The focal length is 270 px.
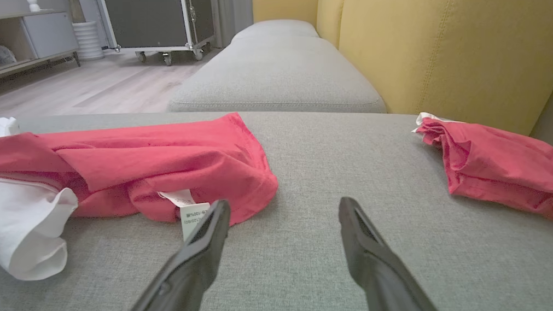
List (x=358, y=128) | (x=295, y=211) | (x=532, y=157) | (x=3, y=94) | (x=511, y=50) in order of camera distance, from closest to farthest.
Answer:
(x=295, y=211) < (x=532, y=157) < (x=358, y=128) < (x=511, y=50) < (x=3, y=94)

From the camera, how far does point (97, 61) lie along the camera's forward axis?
292.0 centimetres

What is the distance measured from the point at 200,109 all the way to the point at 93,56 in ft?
10.040

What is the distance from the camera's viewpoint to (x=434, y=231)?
21.7 cm

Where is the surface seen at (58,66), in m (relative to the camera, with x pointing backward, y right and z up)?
(-2.737, -2.159, 0.876)

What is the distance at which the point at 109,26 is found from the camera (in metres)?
2.472

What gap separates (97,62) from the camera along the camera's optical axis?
2.869 meters

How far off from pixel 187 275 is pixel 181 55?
3.251m

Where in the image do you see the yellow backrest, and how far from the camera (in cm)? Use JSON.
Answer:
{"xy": [449, 39], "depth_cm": 53.0}

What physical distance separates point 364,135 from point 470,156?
149 mm

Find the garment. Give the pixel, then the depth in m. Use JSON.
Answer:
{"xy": [149, 158], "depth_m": 0.216}

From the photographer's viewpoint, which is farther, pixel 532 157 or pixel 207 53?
pixel 207 53

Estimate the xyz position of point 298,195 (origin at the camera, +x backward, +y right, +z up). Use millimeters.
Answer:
(-253, 21, -38)

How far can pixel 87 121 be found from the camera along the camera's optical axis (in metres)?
0.436

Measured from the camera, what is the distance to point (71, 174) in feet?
0.759

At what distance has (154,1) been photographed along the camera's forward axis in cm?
238.3

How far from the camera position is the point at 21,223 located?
170mm

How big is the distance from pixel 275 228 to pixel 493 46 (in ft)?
1.900

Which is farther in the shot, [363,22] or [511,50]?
[363,22]
